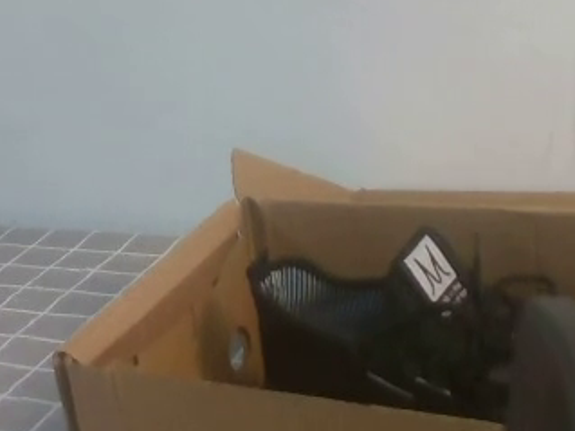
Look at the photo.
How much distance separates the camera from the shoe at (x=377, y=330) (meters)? Around 0.594 meters.
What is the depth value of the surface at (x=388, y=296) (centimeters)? Around 59.5 centimeters.
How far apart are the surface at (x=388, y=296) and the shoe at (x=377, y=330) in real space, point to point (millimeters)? Somewhere around 19 millimeters.
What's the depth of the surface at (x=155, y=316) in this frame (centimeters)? Its depth is about 59.0 centimeters.
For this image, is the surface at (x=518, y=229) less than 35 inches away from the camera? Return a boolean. true
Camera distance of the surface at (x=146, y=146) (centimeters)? Maybe 94.0 centimeters.
